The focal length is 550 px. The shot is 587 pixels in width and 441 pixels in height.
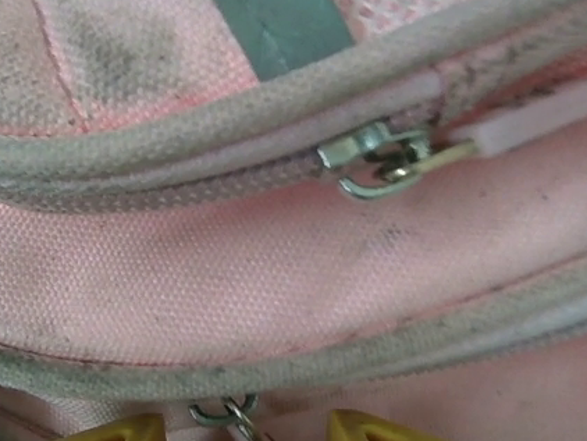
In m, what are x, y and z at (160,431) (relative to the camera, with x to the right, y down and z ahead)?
(-0.021, 0.033, 0.084)

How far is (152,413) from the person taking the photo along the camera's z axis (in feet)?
0.28

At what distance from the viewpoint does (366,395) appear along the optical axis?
0.09 metres

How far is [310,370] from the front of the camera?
2.82 inches

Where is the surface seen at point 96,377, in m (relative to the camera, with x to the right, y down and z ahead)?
(-0.025, 0.020, 0.067)

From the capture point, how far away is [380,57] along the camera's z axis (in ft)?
0.20

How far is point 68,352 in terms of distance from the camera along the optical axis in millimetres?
67

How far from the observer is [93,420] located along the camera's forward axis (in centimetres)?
8.3

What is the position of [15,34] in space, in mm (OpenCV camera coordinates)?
(-35, -24, 67)

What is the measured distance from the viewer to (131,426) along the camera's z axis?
3.11 inches

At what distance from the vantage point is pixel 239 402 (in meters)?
0.09

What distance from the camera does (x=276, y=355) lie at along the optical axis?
72 mm
